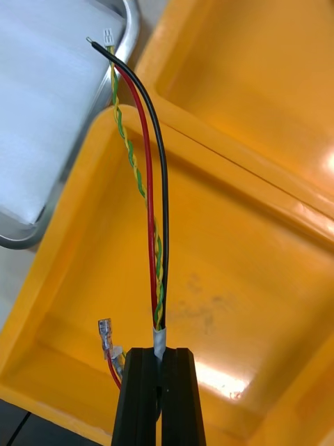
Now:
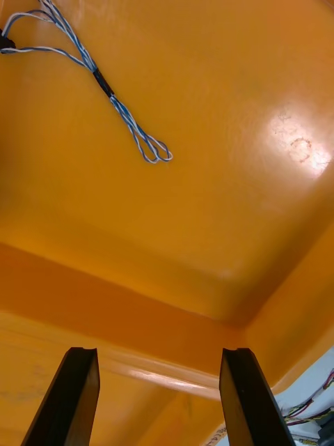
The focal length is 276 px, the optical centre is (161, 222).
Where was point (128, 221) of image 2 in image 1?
[317, 106]
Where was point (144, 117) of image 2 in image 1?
out of view
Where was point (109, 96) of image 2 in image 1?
out of view
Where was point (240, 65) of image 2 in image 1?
out of view
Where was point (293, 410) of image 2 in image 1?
out of view
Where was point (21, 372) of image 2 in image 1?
[176, 283]
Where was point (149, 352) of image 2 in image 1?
out of view
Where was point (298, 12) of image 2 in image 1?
out of view
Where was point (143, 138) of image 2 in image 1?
out of view
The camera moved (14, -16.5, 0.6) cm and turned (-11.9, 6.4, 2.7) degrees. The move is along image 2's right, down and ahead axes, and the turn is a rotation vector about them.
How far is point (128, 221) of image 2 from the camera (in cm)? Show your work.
In image 1: (317, 106)
Lens distortion: small
With the camera's turn undone = (317, 106) rotated by (11.9, -6.4, -2.7) degrees = (287, 33)
Shift in y = 33 - 221 = -188 px
Pixels from centre = 33 - 222 = -189 px
Depth = (focal length * move down - pixels from centre * move ahead) / shift = (276 * (-16.5) - (-189) * 0.6) / (-188) = (-4554 - (-113.4)) / (-188) = -4440.6 / (-188) = 23.6 cm
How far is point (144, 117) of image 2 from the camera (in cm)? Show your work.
In image 1: out of view, so can't triangulate
Depth by eye: about 20.1 cm
